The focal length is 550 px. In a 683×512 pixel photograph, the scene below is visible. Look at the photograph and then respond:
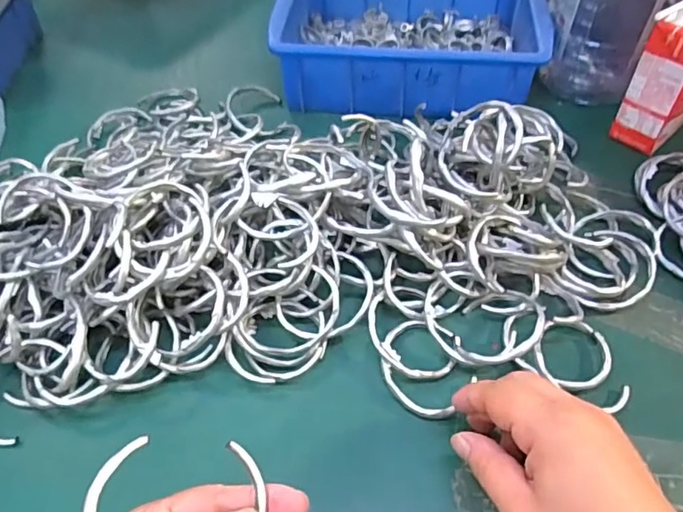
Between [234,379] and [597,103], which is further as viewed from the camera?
[597,103]

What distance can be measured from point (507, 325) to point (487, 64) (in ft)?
0.754

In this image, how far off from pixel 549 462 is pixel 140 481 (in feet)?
0.726

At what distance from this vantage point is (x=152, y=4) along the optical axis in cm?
65.8

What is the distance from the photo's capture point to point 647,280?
37.8 centimetres

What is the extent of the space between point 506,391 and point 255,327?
17.4 cm

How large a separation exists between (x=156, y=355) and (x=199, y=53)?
37.9 cm

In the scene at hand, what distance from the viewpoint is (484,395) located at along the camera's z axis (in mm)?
283

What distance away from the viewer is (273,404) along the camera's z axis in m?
0.340

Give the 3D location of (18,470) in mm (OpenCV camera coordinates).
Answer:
(-187, 124, 318)

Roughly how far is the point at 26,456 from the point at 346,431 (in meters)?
0.189

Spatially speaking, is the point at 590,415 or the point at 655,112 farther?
the point at 655,112

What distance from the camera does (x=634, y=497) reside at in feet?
0.761

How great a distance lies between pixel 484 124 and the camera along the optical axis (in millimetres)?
381

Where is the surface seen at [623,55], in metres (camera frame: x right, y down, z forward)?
(0.254, -0.181, 0.490)

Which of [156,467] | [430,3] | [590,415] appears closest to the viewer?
[590,415]

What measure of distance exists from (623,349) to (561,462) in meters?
0.148

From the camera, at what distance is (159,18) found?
2.091 ft

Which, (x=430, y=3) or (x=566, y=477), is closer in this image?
(x=566, y=477)

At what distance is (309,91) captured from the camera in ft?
1.643

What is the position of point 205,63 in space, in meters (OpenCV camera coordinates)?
(-0.144, -0.203, 0.577)

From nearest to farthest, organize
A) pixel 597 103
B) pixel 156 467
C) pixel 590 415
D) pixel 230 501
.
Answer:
pixel 230 501
pixel 590 415
pixel 156 467
pixel 597 103

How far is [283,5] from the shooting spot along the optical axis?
51.3 cm
